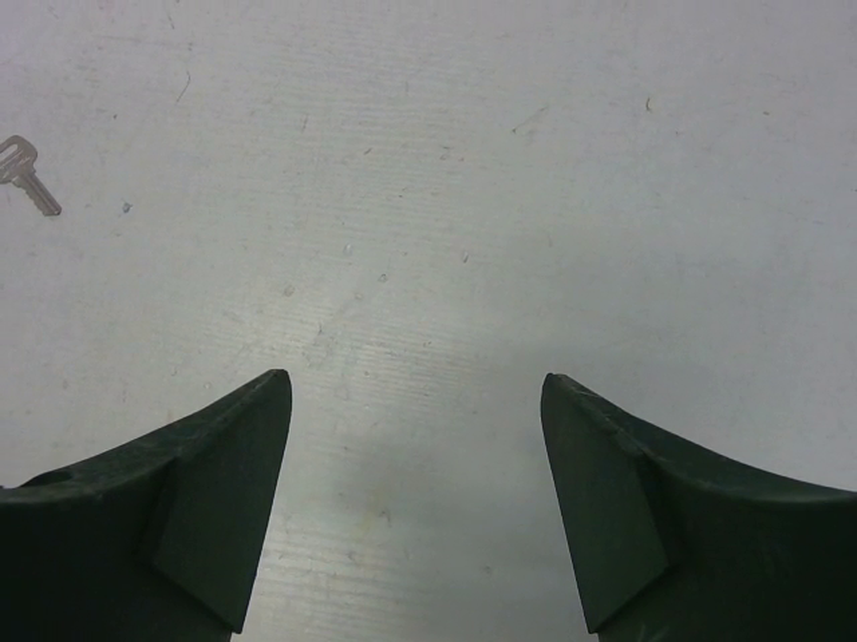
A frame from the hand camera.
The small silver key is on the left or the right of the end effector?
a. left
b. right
a
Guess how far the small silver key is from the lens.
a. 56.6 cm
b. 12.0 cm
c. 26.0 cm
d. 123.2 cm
c
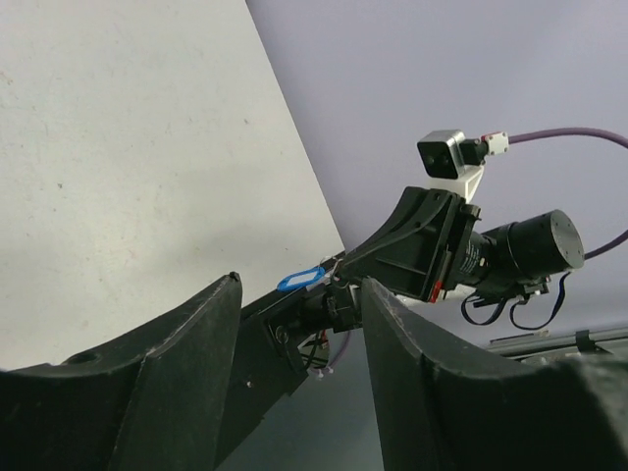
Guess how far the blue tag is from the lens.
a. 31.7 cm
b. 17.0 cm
a
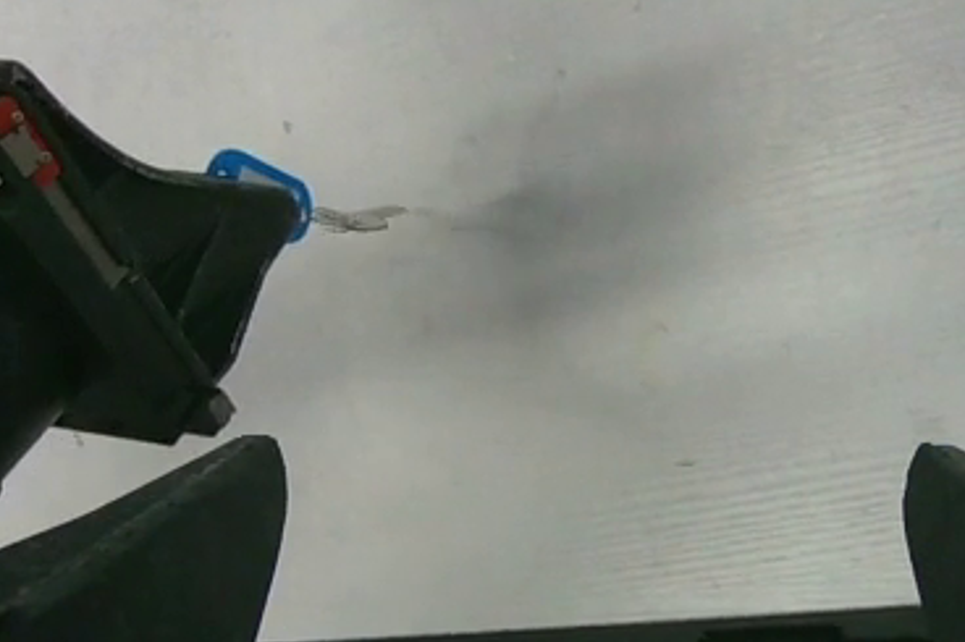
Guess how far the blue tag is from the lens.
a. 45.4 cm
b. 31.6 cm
b
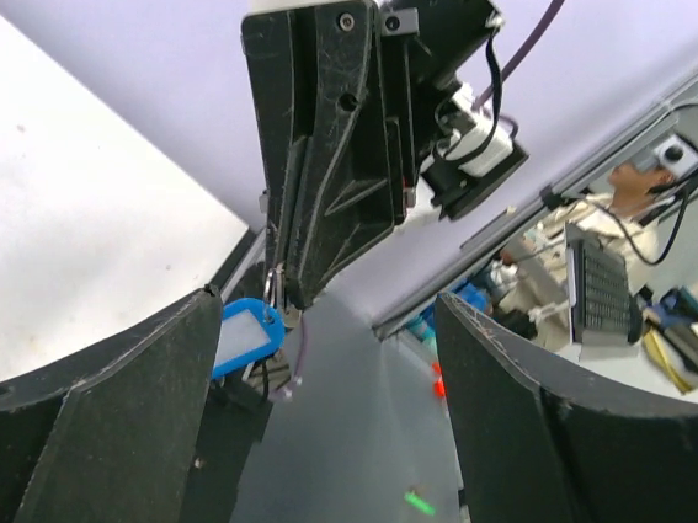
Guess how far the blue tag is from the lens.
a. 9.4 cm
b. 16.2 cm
b
